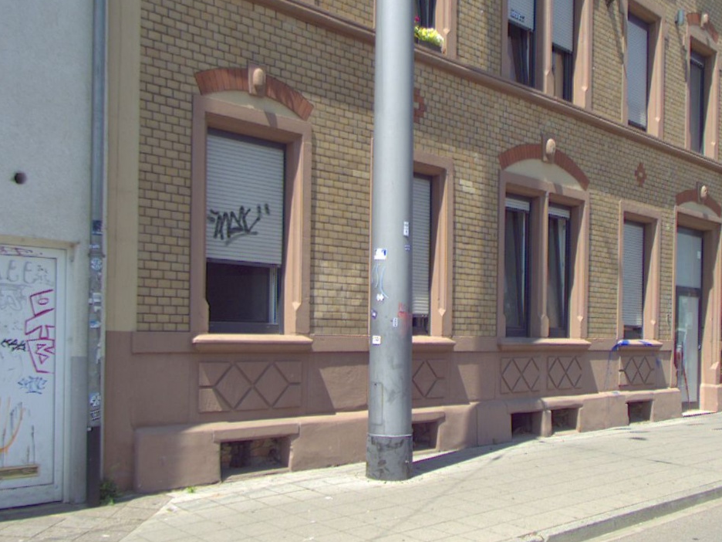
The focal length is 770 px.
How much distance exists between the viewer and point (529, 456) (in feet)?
28.3

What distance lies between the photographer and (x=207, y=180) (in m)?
7.44

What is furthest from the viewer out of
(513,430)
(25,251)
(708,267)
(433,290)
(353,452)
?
(708,267)

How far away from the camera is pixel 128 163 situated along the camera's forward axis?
6.70 metres

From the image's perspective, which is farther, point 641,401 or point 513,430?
point 641,401

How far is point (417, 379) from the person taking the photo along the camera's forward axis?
8.93 m

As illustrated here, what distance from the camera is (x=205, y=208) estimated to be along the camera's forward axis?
720 cm

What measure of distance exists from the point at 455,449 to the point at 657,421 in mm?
4840

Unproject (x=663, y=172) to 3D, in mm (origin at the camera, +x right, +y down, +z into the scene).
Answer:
(5127, -1590, 13091)

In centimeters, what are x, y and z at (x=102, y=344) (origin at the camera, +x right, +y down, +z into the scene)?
(-220, 60, 650)

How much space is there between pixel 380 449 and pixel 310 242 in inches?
85.4

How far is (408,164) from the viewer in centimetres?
763

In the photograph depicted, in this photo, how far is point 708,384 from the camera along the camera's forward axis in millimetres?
14473

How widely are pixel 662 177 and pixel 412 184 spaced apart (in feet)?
23.5

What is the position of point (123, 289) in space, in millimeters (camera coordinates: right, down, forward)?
(-2049, 160, 6615)

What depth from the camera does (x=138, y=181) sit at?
6.77 m

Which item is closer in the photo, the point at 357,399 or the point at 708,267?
the point at 357,399

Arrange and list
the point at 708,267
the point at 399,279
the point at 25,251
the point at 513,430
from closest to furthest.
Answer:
1. the point at 25,251
2. the point at 399,279
3. the point at 513,430
4. the point at 708,267

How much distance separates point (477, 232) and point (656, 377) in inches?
201

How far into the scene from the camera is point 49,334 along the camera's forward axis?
250 inches

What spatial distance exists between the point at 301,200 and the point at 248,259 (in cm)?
81

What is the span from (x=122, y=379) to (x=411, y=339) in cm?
344

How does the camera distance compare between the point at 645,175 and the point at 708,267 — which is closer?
the point at 645,175
